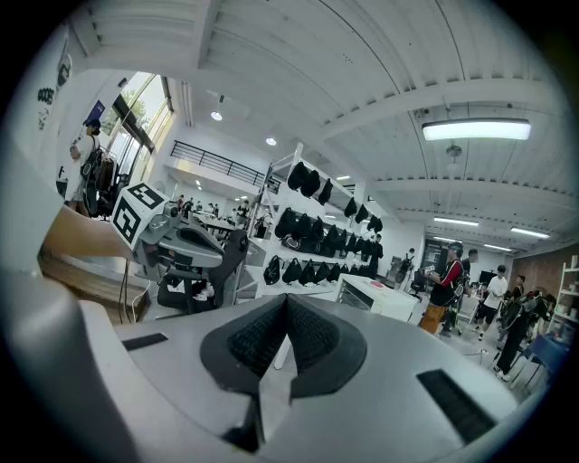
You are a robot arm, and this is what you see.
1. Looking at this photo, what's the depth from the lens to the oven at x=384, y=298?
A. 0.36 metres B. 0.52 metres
B
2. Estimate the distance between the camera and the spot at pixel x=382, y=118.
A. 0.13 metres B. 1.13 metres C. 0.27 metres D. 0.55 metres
B
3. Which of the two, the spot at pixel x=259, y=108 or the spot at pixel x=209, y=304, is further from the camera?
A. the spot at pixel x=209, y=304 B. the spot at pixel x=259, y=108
B
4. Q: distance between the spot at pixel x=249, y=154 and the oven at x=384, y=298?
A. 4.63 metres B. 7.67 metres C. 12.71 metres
B
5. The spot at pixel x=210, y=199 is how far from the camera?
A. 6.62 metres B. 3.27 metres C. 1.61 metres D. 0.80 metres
A
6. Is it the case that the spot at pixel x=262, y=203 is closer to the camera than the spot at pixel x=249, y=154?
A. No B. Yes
B
